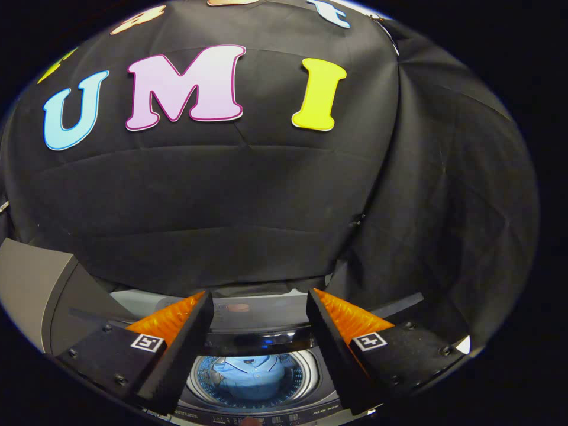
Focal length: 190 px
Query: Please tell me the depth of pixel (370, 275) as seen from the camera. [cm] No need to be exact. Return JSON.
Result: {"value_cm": 81}
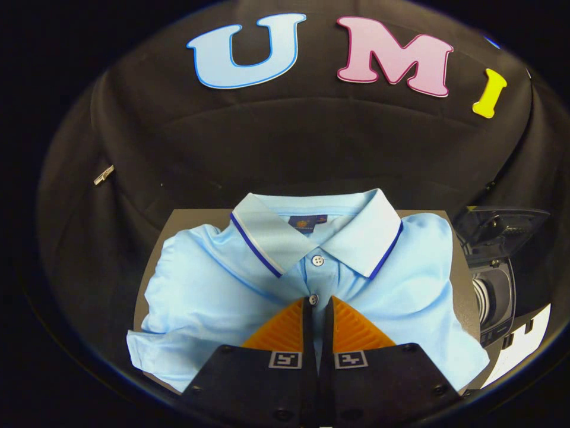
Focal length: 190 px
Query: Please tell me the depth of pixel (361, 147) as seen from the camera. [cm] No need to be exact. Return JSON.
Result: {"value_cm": 56}
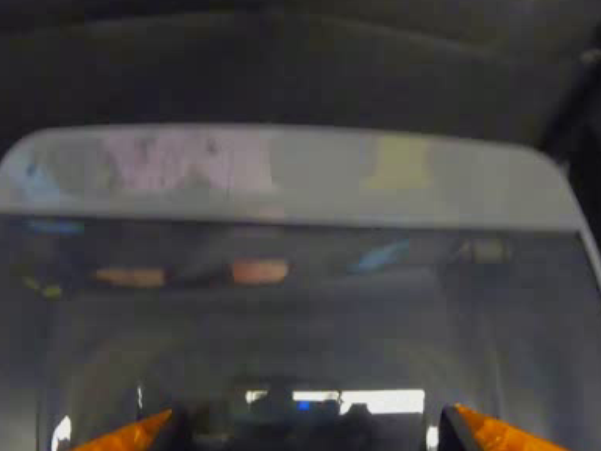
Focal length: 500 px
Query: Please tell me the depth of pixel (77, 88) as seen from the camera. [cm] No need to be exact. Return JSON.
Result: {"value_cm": 70}
